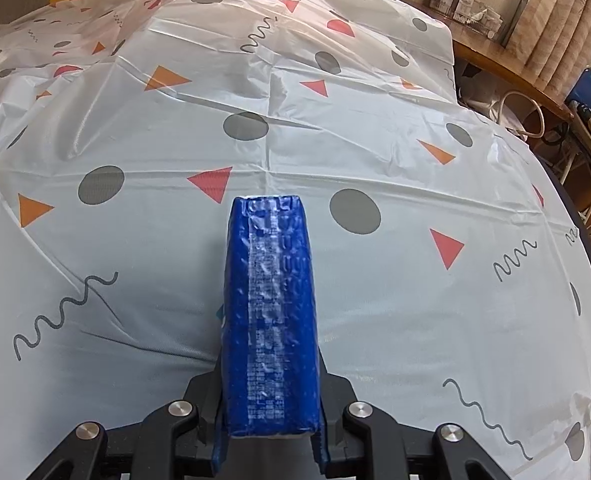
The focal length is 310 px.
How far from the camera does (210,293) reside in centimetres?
13.3

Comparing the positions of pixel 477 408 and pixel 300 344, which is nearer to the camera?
pixel 300 344

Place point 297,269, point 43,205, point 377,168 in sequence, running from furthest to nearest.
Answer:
1. point 377,168
2. point 43,205
3. point 297,269

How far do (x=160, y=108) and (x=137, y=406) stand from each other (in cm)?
19.3

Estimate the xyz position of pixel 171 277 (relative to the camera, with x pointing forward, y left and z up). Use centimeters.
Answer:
(13.4, 5.7, -1.7)

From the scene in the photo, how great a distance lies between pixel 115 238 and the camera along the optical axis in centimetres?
13.9

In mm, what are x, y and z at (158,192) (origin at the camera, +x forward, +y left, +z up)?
(159, 76, 28)

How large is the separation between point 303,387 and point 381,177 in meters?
0.16

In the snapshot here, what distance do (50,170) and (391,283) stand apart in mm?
223

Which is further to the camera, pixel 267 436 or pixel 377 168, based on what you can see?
pixel 377 168

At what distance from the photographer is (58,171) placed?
0.510ft

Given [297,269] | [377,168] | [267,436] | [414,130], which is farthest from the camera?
[414,130]

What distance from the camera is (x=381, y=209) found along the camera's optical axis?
0.592ft

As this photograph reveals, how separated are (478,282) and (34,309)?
0.819ft

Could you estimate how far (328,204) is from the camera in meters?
0.17

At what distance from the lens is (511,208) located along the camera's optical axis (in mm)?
214

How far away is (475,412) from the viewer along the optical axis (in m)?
0.12

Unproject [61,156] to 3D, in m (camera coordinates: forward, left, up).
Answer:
(0.159, 0.157, 0.062)

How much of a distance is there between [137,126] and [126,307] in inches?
5.19

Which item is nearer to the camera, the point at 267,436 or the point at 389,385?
the point at 267,436

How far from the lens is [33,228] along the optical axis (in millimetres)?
131

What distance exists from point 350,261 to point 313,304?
71 millimetres

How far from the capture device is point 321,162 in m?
0.19
